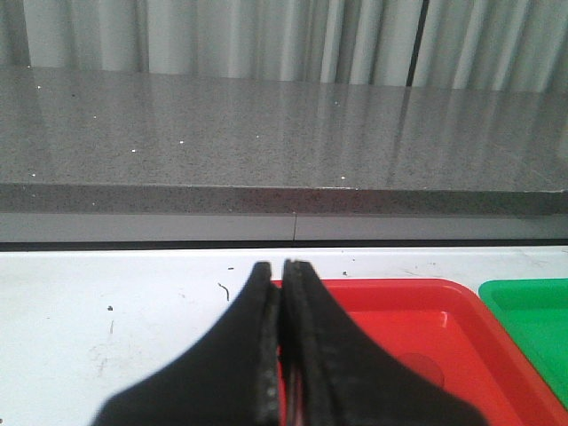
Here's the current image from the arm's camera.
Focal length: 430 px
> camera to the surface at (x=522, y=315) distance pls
Estimated at 51.3 cm.
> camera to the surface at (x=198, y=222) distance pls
Estimated at 58.1 cm.
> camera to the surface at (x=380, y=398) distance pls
Estimated at 6.3 cm.
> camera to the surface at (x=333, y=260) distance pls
Estimated at 59.8 cm.
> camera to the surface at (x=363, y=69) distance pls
Estimated at 118.9 cm.
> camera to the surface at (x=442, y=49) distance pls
Estimated at 119.3 cm.
